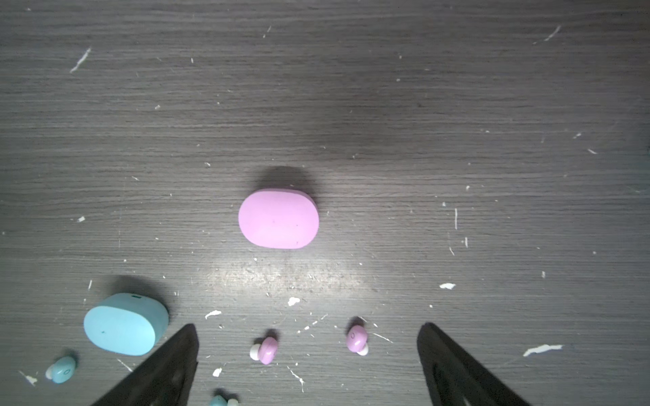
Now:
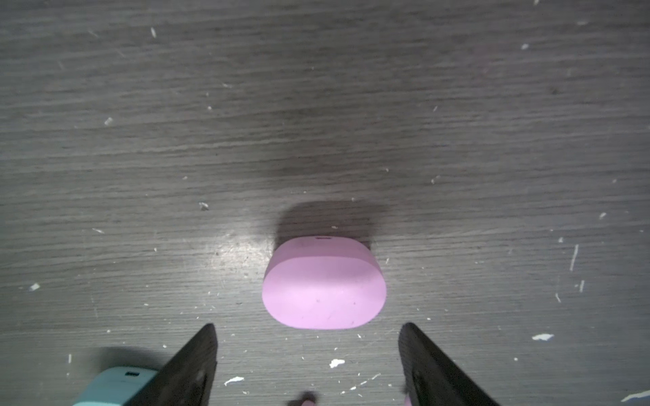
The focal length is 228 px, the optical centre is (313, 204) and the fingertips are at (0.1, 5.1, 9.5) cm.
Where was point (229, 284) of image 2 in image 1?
[218, 225]
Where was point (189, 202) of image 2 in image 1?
[198, 162]
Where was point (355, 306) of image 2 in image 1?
[298, 228]
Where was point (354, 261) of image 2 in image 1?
[298, 196]
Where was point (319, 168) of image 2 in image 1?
[282, 144]
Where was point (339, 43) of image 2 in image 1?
[294, 72]
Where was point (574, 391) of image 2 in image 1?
[482, 342]
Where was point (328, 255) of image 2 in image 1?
[282, 191]
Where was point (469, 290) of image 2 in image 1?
[386, 241]
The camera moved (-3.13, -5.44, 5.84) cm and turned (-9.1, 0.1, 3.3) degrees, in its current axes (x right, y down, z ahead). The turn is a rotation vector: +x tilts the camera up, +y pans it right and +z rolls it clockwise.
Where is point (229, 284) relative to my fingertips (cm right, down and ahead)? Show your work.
In image 1: (218, 225)
Lens distortion: small
Without the rotation = (218, 225) rotated by (9.1, -0.1, -3.3) degrees = (218, 194)
Parallax in y = 194 − 284 = -90 px
Pixels from centre = 194 − 204 = -10 px
Depth = (focal length × move down − pixels from centre × move ahead) ÷ parallax = (228 × (-5.44) − (-10) × 5.84) ÷ (-90) = (-1240.32 − (-58.4)) ÷ (-90) = -1181.92 ÷ (-90) = 13.1 cm
Right of the camera ≈ -4.8 cm
Down from the camera ≈ 4.3 cm
Offset = (right, down, depth) − fingertips = (-4.8, 4.3, 13.1) − (0.1, 5.1, 9.5) = (-4.9, -0.8, 3.6) cm
Between the fingers? no
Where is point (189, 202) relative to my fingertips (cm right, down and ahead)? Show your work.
In image 1: (198, 162)
Lens distortion: small
Without the rotation = (198, 162) rotated by (9.1, -0.1, -3.3) degrees = (189, 130)
Parallax in y = 130 − 202 = -72 px
Pixels from centre = 130 − 204 = -74 px
Depth = (focal length × move down − pixels from centre × move ahead) ÷ parallax = (228 × (-5.44) − (-74) × 5.84) ÷ (-72) = (-1240.32 − (-432.16)) ÷ (-72) = -808.16 ÷ (-72) = 11.2 cm
Right of the camera = (x − centre x) × depth ÷ focal length = (189 − 313) × 11.2 ÷ 228 = -6.1 cm
Down from the camera = (y − centre y) × depth ÷ focal length = (202 − 204) × 11.2 ÷ 228 = -0.1 cm
Offset = (right, down, depth) − fingertips = (-6.1, -0.1, 11.2) − (0.1, 5.1, 9.5) = (-6.2, -5.2, 1.7) cm
Between the fingers? no
